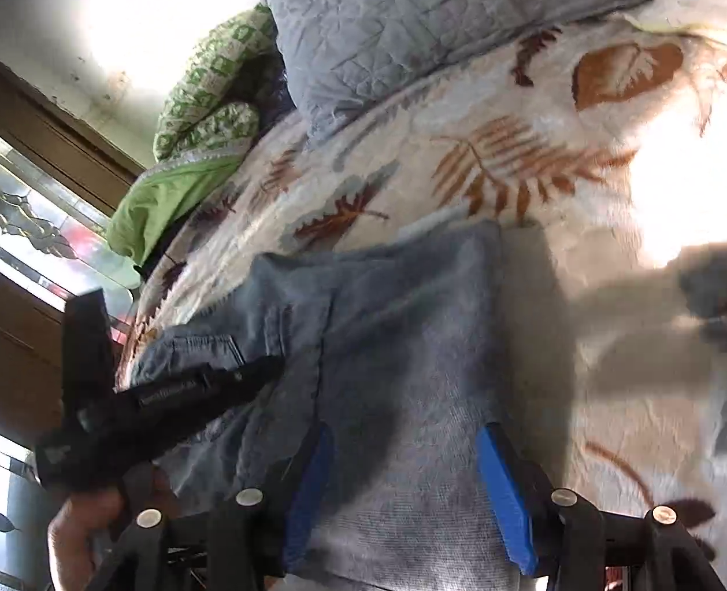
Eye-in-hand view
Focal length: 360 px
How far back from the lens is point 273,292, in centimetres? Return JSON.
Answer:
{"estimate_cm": 28.8}
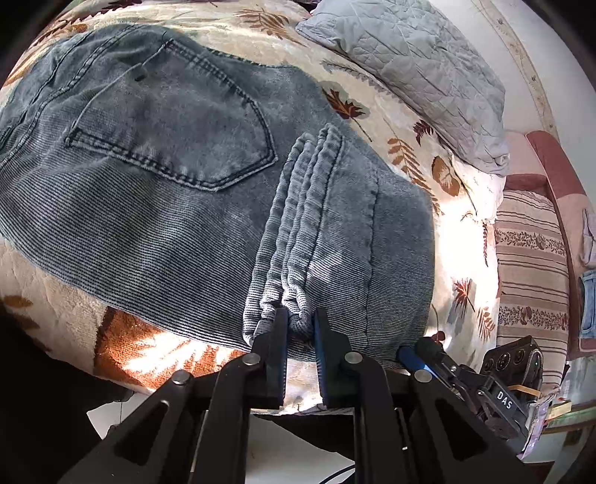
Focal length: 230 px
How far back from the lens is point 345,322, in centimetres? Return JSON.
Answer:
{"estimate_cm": 14.1}
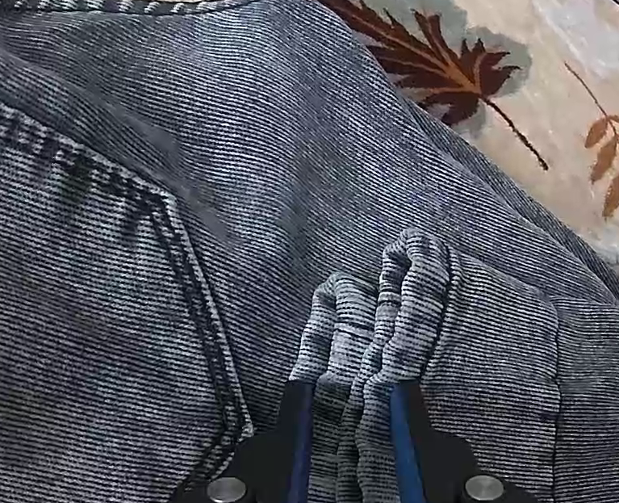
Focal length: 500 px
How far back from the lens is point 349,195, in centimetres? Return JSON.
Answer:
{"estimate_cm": 13.7}
